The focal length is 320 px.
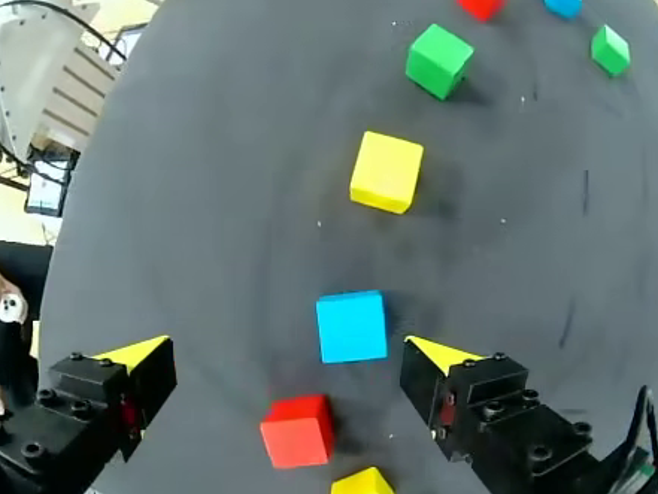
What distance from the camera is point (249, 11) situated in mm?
192

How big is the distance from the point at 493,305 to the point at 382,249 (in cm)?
7.3

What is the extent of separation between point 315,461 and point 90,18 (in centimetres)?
64.2

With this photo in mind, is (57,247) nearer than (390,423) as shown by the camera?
No

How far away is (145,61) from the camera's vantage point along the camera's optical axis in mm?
198

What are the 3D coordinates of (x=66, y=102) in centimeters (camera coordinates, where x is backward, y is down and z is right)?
(-35.1, -24.2, -43.8)

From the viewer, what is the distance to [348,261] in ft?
0.56

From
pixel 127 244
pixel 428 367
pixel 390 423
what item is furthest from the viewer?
pixel 127 244

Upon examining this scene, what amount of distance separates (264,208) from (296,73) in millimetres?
92

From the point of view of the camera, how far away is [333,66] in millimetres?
181

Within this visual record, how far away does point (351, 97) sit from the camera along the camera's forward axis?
17.8 cm

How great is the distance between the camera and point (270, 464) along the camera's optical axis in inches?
6.46

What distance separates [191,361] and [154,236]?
0.277 feet

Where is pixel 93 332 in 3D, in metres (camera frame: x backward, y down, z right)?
(-0.183, 0.067, -0.175)

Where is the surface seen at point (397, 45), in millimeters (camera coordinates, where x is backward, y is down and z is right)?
(-178, -135, 50)

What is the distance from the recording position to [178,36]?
197 millimetres

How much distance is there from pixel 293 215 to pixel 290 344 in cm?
7.2

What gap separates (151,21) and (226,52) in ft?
0.37

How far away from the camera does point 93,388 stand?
5.7 centimetres

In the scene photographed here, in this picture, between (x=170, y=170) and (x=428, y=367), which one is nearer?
(x=428, y=367)

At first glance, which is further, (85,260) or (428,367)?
(85,260)

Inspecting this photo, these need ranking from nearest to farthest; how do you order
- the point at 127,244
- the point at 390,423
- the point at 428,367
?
the point at 428,367, the point at 390,423, the point at 127,244

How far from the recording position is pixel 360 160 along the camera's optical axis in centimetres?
14.4
